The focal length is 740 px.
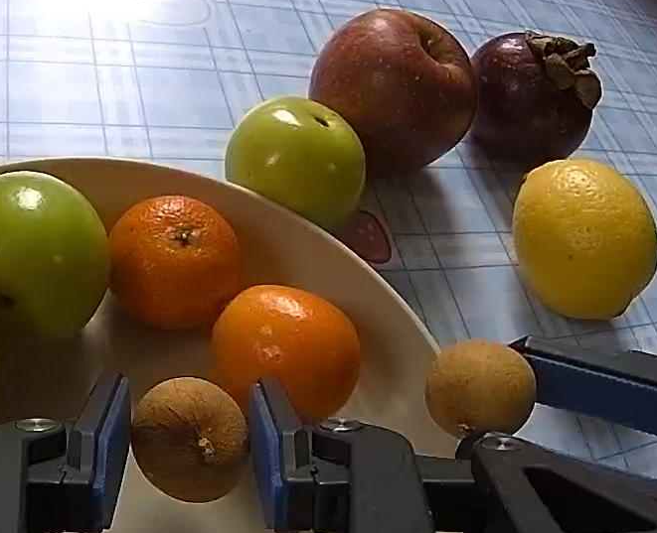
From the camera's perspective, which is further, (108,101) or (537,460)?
(108,101)

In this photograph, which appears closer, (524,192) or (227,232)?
(227,232)

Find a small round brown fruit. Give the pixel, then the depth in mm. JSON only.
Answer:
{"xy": [192, 438], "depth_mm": 136}

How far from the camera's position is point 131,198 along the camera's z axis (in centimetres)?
20.1

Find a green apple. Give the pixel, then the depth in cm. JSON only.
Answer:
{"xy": [25, 254], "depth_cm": 15.6}

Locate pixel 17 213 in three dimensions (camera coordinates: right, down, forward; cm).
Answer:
(-7.0, -1.2, 15.8)

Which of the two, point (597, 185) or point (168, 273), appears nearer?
point (168, 273)

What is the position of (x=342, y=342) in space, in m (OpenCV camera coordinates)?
(0.004, 0.018, 0.180)

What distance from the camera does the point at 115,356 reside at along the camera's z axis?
18.9 cm

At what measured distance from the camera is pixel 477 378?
0.167m

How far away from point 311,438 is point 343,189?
118 millimetres

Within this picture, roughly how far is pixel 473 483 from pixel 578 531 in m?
0.016

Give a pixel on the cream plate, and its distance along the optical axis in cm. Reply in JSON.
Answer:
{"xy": [301, 229], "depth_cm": 20.9}

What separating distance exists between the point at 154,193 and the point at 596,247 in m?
0.144

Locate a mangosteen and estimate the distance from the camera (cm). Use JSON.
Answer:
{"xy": [535, 100], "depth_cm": 27.8}

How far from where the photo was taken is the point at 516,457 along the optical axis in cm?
9.5

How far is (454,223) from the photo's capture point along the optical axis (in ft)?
0.904

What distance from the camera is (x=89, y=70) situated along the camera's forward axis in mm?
254

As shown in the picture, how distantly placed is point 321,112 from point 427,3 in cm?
18.2

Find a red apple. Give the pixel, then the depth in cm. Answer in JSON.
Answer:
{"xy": [393, 90], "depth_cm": 23.3}

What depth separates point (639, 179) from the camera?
34.6 cm

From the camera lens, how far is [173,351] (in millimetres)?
196
